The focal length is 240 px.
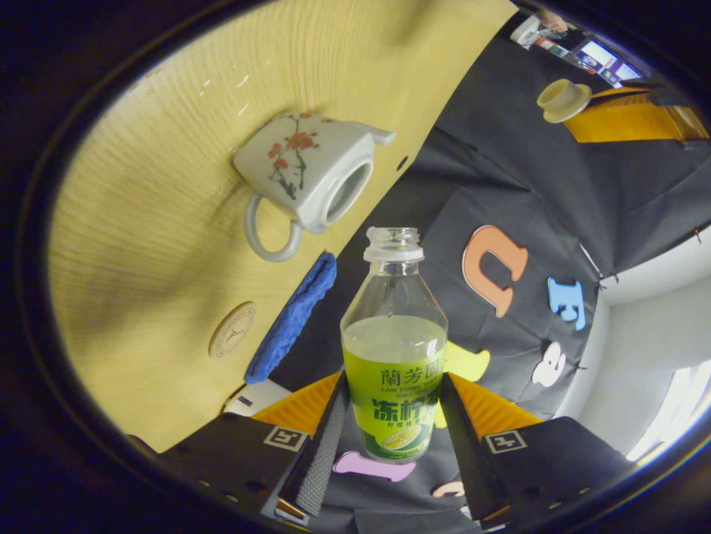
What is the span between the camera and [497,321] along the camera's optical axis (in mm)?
735

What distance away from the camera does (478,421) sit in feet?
0.224

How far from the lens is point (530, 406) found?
2.197 feet

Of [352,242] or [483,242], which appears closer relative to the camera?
[352,242]

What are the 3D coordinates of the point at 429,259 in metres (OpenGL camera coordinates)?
(0.238, 0.029, -0.741)

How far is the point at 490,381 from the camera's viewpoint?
2.204 feet

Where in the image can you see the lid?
[563,99]

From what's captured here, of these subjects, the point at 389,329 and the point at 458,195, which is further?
the point at 458,195

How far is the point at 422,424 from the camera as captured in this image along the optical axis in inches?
4.22

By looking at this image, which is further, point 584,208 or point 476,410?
point 584,208

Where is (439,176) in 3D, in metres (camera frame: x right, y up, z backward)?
(0.320, 0.413, -0.840)

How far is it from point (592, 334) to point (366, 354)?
164.2cm

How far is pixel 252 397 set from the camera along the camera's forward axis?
422 mm

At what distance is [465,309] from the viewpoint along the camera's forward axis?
72.2cm

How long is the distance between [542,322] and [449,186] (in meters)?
0.793

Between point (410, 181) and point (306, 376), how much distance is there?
815 mm

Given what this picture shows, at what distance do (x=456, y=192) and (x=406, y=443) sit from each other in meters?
0.940

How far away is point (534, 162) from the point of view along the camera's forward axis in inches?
24.60
